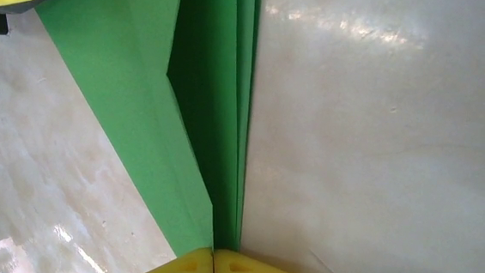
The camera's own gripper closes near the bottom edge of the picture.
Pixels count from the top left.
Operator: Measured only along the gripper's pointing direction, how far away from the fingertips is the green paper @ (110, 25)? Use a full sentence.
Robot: Measured along the approach axis, the fingertips are short of the green paper @ (110, 25) by 3.5 cm.
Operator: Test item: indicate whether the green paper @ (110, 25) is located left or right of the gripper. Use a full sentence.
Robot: To line up with the green paper @ (110, 25), the gripper must shift left.
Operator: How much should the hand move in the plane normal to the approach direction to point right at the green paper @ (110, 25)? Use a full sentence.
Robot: To center the green paper @ (110, 25) on the tool axis, the gripper moves 3.0 cm left and 6.0 cm up.
